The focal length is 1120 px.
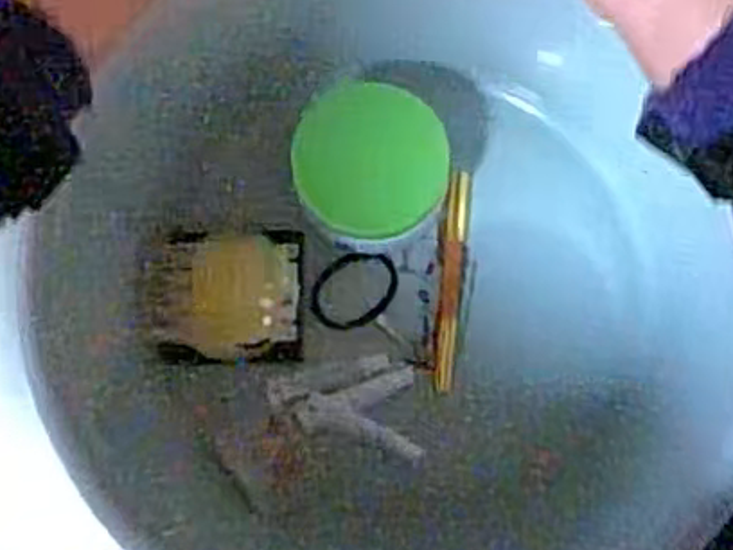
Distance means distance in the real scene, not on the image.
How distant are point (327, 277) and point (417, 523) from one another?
0.164 m

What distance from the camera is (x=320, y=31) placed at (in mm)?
702

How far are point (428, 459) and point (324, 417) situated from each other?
0.219 feet

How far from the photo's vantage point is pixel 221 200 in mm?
690

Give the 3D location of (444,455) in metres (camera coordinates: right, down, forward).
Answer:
(0.046, 0.106, 0.660)

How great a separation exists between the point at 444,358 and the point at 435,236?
0.078 meters

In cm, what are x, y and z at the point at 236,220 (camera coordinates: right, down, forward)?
(-8.0, -3.4, 69.1)

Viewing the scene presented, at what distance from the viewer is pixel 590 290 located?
2.281 ft

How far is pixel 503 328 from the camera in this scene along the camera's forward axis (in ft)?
2.292

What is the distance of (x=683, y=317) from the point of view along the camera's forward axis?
0.662 m

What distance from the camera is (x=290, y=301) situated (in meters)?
0.689

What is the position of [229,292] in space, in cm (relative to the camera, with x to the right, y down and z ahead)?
(-8.3, 1.0, 68.2)

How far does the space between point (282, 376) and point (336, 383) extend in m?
0.033

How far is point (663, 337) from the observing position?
66.0 cm

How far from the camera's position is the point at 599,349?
0.675 m

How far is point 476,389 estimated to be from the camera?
0.683 metres

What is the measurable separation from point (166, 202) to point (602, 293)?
0.272 metres

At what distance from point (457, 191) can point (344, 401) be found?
0.490 feet

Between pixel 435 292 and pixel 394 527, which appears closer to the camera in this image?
pixel 394 527

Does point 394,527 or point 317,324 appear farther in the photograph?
point 317,324
